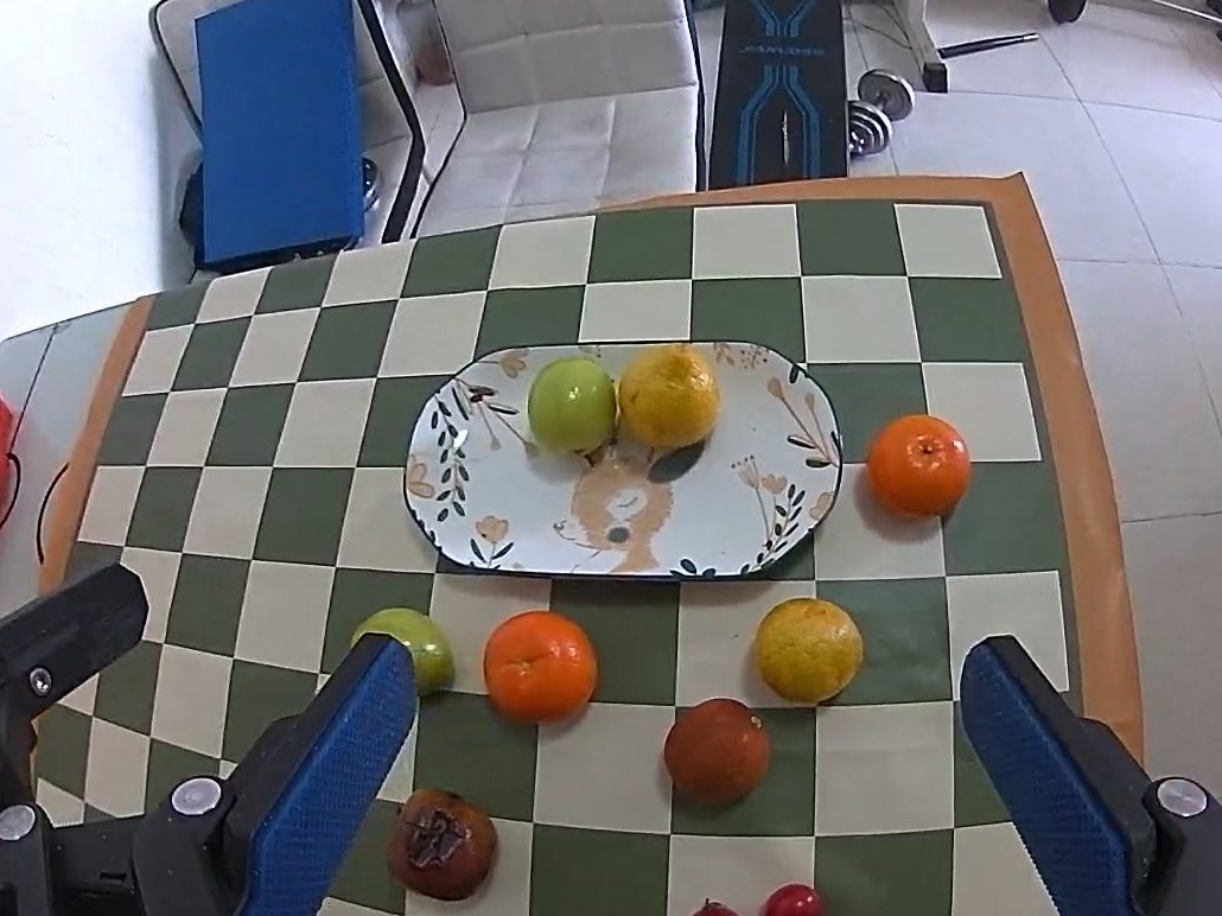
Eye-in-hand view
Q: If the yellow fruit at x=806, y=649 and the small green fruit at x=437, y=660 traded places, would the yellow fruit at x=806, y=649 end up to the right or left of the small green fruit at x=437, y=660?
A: left
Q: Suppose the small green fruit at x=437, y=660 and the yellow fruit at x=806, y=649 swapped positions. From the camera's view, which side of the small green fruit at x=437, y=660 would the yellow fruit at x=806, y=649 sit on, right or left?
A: left
